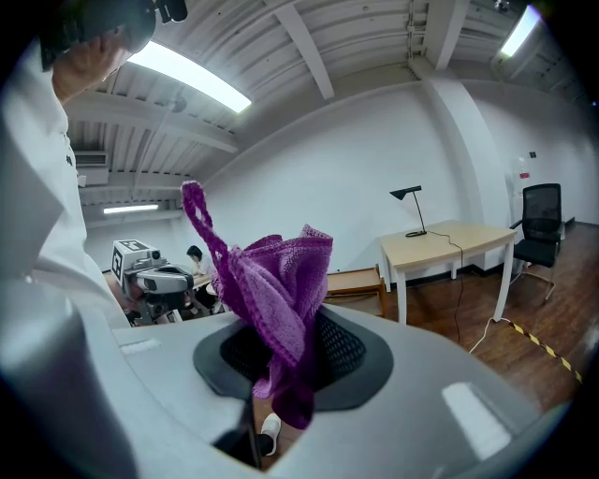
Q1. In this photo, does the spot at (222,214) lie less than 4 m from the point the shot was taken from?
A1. Yes.

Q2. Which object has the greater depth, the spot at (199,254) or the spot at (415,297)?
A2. The spot at (199,254).

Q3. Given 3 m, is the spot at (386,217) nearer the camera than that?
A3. Yes.

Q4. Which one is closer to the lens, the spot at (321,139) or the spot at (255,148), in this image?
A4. The spot at (321,139).

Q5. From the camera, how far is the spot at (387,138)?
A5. 1.21 m.

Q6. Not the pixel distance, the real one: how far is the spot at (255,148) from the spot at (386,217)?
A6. 2.07 m.

